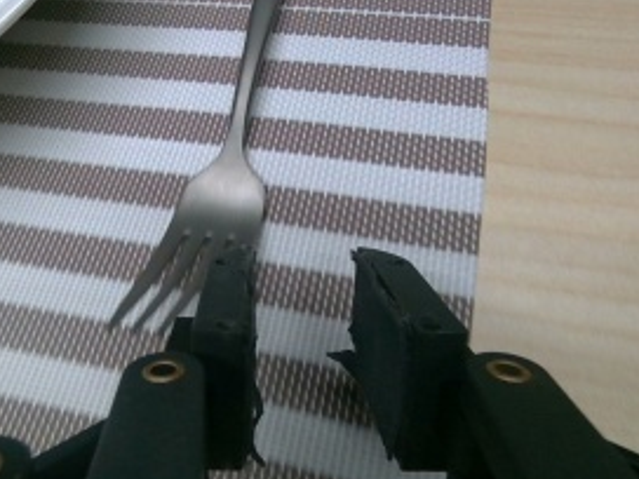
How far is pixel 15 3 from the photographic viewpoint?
123 millimetres

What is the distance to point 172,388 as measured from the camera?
0.064 meters

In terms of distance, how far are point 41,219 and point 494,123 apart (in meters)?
0.129

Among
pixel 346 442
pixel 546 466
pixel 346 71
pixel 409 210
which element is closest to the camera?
pixel 546 466

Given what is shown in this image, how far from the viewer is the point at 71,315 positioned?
0.124 metres

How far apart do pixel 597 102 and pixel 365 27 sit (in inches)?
2.74

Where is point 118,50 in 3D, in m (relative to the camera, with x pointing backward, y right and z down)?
(-0.164, -0.067, -0.063)

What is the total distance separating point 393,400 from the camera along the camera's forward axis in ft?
0.259

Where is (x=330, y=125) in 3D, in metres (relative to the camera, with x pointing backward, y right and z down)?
(-0.148, 0.002, -0.032)

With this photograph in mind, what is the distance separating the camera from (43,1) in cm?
17.7

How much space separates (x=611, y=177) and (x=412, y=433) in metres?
0.097

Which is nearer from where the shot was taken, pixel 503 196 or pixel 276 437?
pixel 276 437

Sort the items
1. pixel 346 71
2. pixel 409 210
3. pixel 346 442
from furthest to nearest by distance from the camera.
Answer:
pixel 346 71 → pixel 409 210 → pixel 346 442

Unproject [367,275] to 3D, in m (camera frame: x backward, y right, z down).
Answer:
(-0.091, 0.008, 0.006)

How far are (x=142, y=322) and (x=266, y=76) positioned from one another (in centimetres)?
8.3

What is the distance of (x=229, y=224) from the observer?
0.431ft

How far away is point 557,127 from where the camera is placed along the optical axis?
0.478 feet

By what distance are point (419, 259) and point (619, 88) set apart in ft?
0.252

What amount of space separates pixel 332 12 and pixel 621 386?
0.131 m

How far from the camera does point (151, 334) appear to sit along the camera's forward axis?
4.77 inches

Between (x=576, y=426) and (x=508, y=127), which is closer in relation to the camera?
(x=576, y=426)

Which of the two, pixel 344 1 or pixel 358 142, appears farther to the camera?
pixel 344 1

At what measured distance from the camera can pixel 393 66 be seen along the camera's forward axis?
156 mm
